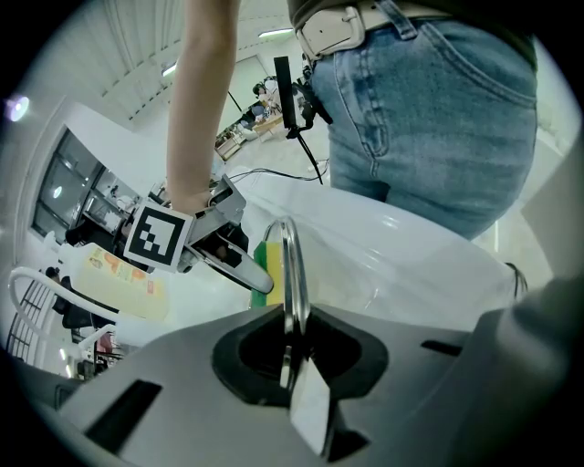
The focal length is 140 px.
**Question:** Depth reading at the spot at pixel (223,210)? In metres, please.
**Answer:** 0.175

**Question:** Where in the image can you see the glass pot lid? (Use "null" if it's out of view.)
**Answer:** null

